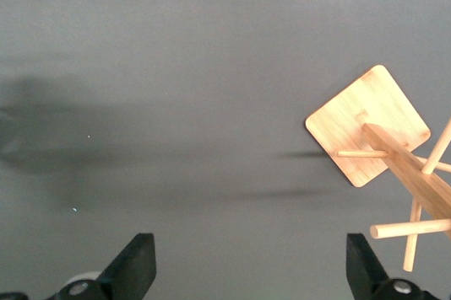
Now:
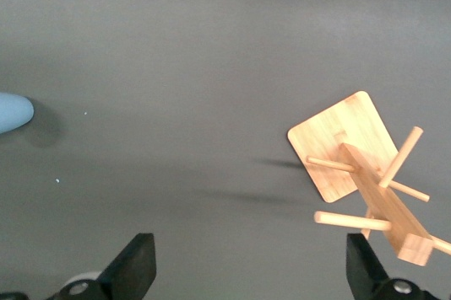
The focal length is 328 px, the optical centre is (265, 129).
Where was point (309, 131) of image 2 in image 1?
[328, 116]
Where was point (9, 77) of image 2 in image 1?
[1, 112]
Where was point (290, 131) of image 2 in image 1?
[307, 120]
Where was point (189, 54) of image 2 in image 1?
[186, 55]
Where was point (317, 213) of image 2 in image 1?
[372, 228]
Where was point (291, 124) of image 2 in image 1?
[308, 112]
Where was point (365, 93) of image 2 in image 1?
[381, 66]
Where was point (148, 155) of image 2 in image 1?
[162, 169]
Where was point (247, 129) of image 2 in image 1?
[260, 125]
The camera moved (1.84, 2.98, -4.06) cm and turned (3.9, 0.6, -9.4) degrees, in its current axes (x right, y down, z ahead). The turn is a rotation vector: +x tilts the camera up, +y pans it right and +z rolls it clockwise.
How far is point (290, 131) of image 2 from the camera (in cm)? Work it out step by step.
In image 1: (307, 120)
Lens distortion: small
Corrected for the turn = (307, 120) rotated by (-3.9, -0.6, 9.4) degrees = (303, 149)
Shift in y = 149 − 131 = 18 px
Pixels from centre = 149 − 129 = 20 px
Depth = (focal length × move down − pixels from centre × move ahead) / shift = (328 × 2.98 − 20 × (-4.06)) / 18 = (977.44 − (-81.2)) / 18 = 1058.64 / 18 = 58.8 cm
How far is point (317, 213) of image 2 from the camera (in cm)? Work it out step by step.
In image 1: (372, 228)
Lens distortion: small
Corrected for the turn = (372, 228) rotated by (-3.9, -0.6, 9.4) degrees = (351, 269)
Shift in y = 269 − 213 = 56 px
Pixels from centre = 269 − 129 = 140 px
Depth = (focal length × move down − pixels from centre × move ahead) / shift = (328 × 2.98 − 140 × (-4.06)) / 56 = (977.44 − (-568.4)) / 56 = 1545.84 / 56 = 27.6 cm
